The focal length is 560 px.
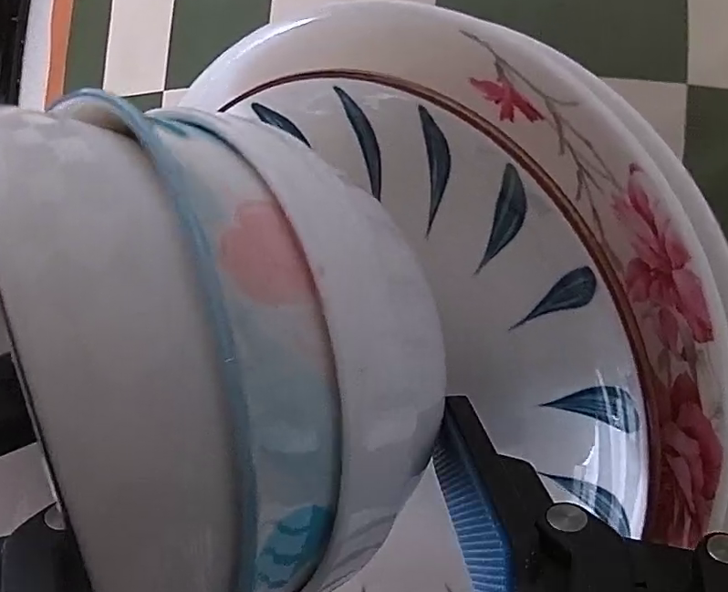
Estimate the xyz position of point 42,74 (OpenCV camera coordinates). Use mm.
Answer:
(-237, -164, 347)

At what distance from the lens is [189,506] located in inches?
2.60

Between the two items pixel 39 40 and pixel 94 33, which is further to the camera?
pixel 39 40

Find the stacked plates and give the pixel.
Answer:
[697, 274]

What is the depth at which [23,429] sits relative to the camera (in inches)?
3.71

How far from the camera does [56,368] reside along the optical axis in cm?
5.5

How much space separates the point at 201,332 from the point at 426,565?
0.374ft

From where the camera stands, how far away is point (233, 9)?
7.84 inches

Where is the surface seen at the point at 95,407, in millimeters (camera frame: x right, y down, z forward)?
(-30, 13, 57)

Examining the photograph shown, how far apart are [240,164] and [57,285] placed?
0.04m

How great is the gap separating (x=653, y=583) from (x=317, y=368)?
0.204ft

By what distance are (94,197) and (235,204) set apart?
0.02 meters

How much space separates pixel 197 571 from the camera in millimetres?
68

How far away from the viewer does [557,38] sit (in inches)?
4.85

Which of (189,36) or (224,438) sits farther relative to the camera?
(189,36)

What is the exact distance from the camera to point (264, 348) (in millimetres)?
75

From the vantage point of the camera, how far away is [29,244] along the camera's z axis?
5.8cm

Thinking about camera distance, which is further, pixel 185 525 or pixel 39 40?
pixel 39 40
